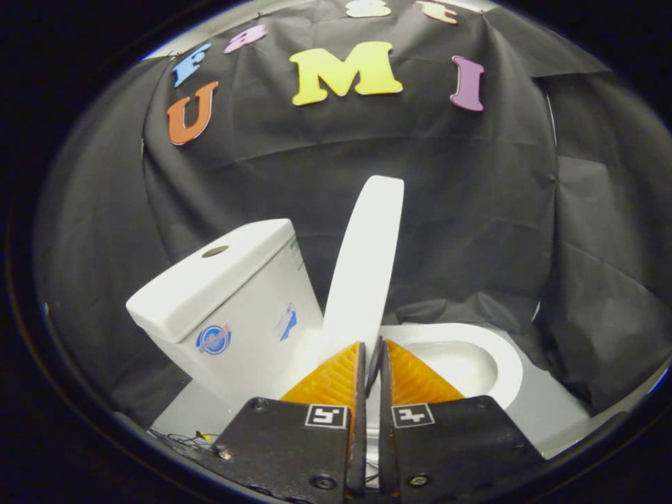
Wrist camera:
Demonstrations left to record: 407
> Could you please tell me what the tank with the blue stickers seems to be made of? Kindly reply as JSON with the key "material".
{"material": "ceramic"}
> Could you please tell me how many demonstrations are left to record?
There are 407 demonstrations left to record.
> The surface at (405,376) is how far from the camera? Roughly is fine. Write numbers in words.
ninety-four millimetres
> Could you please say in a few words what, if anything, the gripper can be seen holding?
Nothing that can be seen
> In three-dimensional space, how far apart are the surface at (259,273) and the surface at (406,103)? Roughly is fine. Write numbers in words.
eight hundred two millimetres
> What is the distance between the open bowl at (472,360) and the cistern at (227,294), measured point to point? Roughly is fine. Write numbers in words.
five hundred seventy-nine millimetres
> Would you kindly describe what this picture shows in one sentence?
A gripper with orange ribbed fingers is in front of a white toilet with its lid raised, set against a black backdrop with colourful letters on it.
